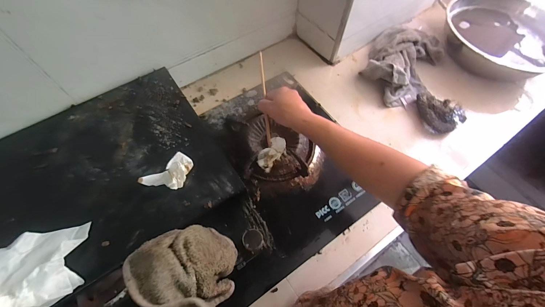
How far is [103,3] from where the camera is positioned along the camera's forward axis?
1.464 feet

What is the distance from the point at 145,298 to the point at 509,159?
169.4 centimetres

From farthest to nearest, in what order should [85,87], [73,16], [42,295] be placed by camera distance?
[85,87], [73,16], [42,295]

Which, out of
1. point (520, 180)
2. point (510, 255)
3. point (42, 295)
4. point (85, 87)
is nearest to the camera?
point (510, 255)

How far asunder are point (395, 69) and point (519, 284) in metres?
0.550

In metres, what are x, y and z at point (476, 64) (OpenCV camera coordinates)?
(0.539, -0.235, 0.675)

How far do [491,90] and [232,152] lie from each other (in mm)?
704

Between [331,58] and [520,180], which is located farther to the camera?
[520,180]

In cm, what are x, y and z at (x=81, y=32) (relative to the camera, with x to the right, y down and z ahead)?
(-34.2, -21.6, 45.8)

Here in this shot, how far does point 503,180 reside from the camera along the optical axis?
135.5 centimetres

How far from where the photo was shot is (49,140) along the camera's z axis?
0.484 m

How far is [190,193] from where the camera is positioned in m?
0.437

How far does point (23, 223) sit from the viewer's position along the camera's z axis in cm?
40.8

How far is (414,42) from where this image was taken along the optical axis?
71.8 centimetres

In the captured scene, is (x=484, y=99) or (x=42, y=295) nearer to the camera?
(x=42, y=295)

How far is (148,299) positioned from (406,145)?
0.598 m

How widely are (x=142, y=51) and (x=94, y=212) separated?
0.338 m

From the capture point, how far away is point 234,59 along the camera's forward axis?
0.711m

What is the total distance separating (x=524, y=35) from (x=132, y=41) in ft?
3.514

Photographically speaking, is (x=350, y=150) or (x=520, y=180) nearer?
(x=350, y=150)

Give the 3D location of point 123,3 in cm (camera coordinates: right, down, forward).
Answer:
(-27.2, -27.4, 46.6)

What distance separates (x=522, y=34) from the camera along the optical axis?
30.21 inches

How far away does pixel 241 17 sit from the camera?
2.153 ft
